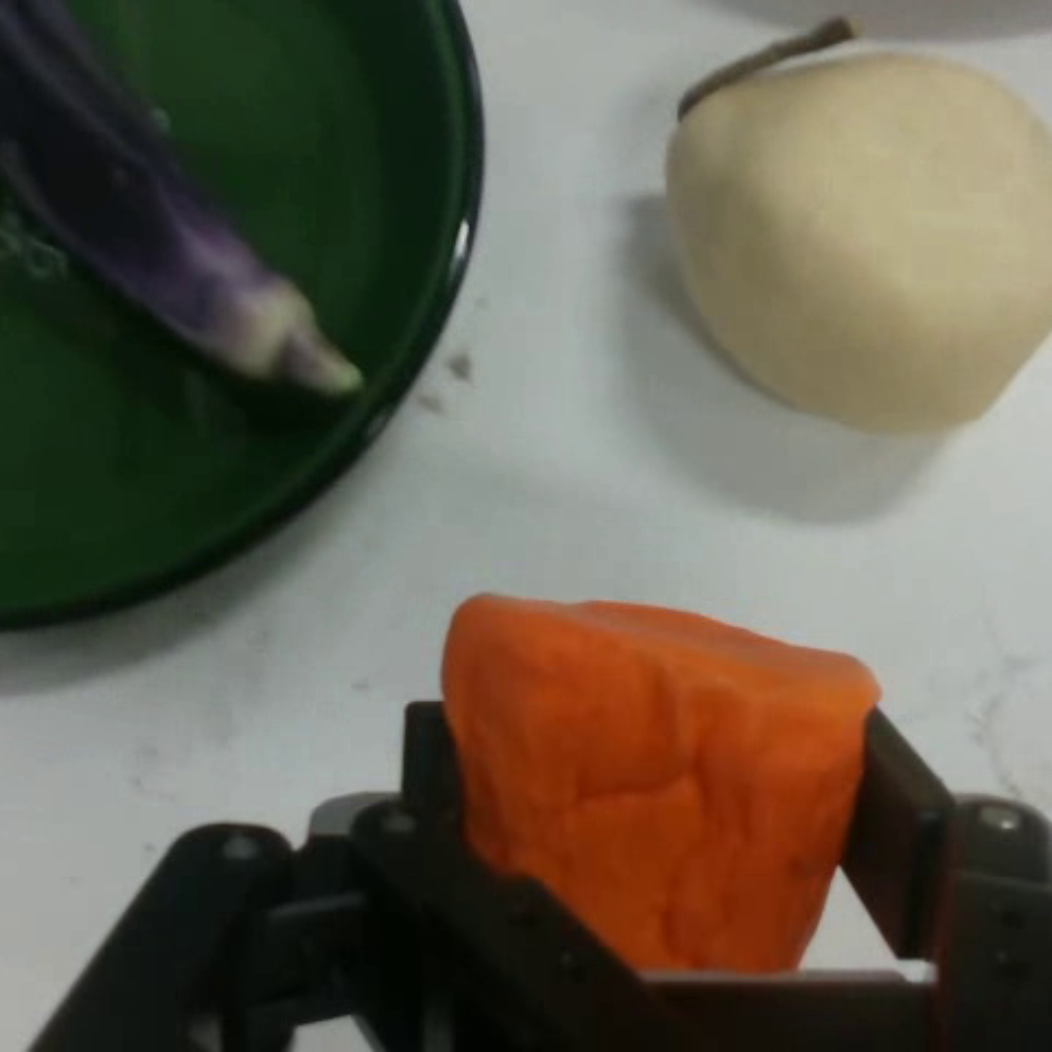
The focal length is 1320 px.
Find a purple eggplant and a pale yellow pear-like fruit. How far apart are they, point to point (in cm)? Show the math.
Purple eggplant: pixel (126, 187), depth ≈ 30.7 cm
Pale yellow pear-like fruit: pixel (879, 229), depth ≈ 26.1 cm
Difference in the image plane ≈ 15.9 cm
Depth difference = 30.7 - 26.1 = 4.6 cm
Distance = √(difference in the image plane² + depth difference²) = √(15.9² + 4.6²) = 16.6 cm
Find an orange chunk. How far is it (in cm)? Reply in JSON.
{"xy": [660, 779], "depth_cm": 15.9}
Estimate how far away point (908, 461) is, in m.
0.31
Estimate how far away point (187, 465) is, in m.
0.33
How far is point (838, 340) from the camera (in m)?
0.27
